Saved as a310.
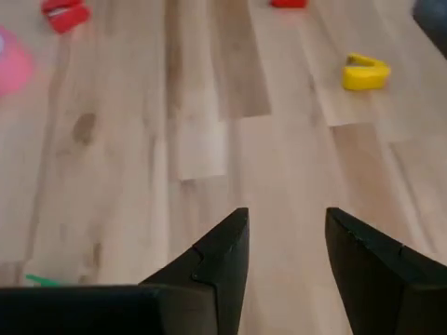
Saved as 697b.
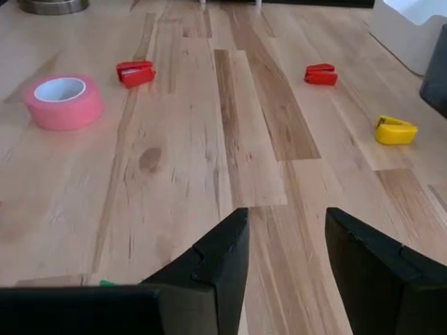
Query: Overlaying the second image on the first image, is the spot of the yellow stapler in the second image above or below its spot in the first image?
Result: Below.
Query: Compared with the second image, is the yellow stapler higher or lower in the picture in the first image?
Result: Higher.
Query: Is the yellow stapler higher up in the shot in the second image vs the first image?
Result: No.
